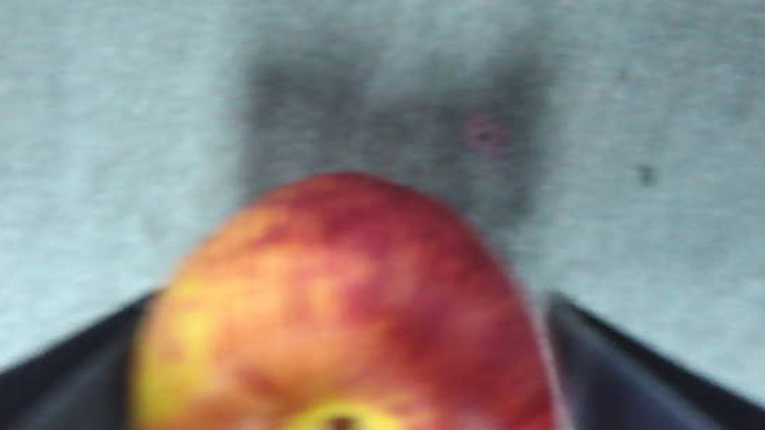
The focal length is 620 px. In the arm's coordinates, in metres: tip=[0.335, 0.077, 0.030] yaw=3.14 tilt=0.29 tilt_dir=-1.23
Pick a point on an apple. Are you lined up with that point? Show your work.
Apple: pixel (345, 332)
Going straight down, the gripper lands at: (368, 304)
Offset right in the picture ≈ 0.001 m
Offset up in the picture ≈ 0.010 m (measured parallel to the ground, though from here the point appears below the landing spot)
Picture right, in the arm's axes = (cos(yaw), sin(yaw)) = (cos(3.14), sin(3.14)) = (-1.000, 0.002)
Picture up, in the arm's axes = (-sin(yaw), cos(yaw)) = (-0.002, -1.000)
Move = offset right × picture right + offset up × picture up = 0.001 × (-1.000, 0.002) + 0.010 × (-0.002, -1.000) = (-0.001, -0.010) m
New position = tip + move = (0.335, 0.077) + (-0.001, -0.010) = (0.334, 0.067) m
Length of the move = √((-0.001)² + (-0.010)²) = 0.010 m
Lined up (within 0.02 m)? 0.010 < 0.02, so yes
